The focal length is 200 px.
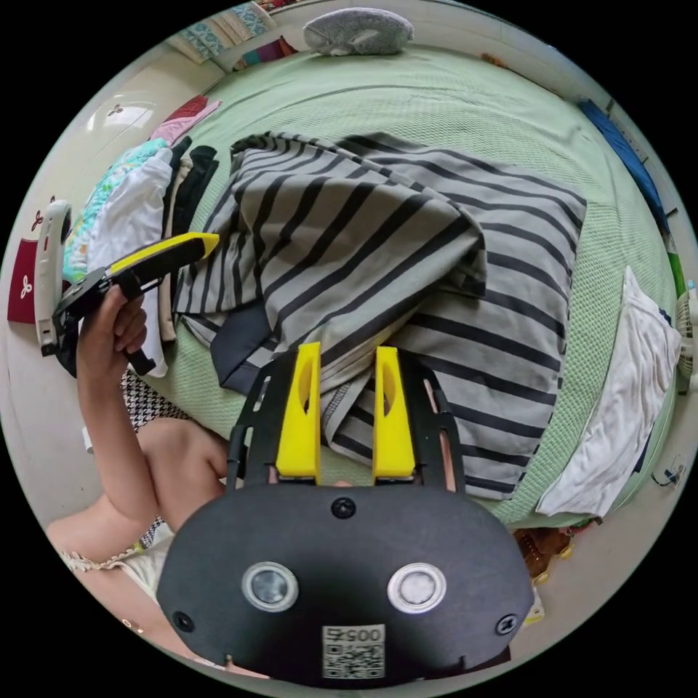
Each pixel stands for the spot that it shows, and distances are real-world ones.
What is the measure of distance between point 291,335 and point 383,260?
0.10 m

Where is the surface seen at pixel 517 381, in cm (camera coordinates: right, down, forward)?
(13.7, 2.3, 13.4)

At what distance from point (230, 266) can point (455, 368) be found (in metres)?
0.26

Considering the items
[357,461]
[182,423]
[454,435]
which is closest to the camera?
[454,435]

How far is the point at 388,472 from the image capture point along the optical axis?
6.0cm

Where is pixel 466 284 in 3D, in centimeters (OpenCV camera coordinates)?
(8.6, -5.1, 13.3)

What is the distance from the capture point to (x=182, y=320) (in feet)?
0.79

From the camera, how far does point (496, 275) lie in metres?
0.13

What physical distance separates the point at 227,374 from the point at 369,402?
0.559 ft

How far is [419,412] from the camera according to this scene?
7.8 centimetres

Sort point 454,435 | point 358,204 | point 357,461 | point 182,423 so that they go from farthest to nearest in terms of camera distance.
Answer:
point 182,423
point 357,461
point 358,204
point 454,435

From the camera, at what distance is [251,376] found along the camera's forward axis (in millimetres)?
214

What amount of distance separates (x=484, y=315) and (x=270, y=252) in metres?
0.21

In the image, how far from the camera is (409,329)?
0.512 feet

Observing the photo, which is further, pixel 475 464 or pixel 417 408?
pixel 475 464

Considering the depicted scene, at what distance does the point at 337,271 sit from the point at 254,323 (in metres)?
0.11

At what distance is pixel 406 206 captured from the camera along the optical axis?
0.11 metres

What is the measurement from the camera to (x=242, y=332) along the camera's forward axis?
21.4cm

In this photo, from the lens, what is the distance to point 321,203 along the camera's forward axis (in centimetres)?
12.9

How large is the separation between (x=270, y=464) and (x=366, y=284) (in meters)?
0.14

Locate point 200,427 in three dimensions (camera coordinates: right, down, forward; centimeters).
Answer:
(-26.5, 13.0, 28.6)

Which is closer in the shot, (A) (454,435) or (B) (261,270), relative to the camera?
(A) (454,435)

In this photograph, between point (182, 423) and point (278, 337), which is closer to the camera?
point (278, 337)
